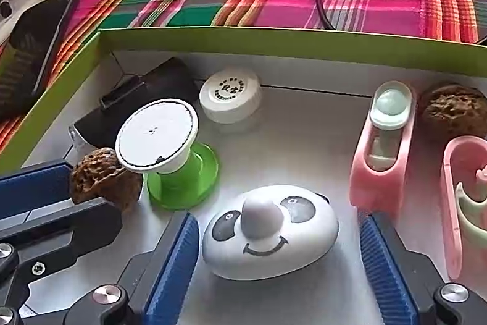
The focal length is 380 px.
In a re-render with exponential distance fog, which would show stronger contrast, the white round jar or the white panda toy? the white panda toy
If the white panda toy tows the brown walnut behind it, which way is the pair heading in the image, left or right? right
If a vertical crop line were drawn between the brown walnut and the white panda toy, which side, left or right, should you keep to retain the brown walnut? left
To get the green-and-white spool out of the picture by the longest sideways route, do I slide it left or right? right
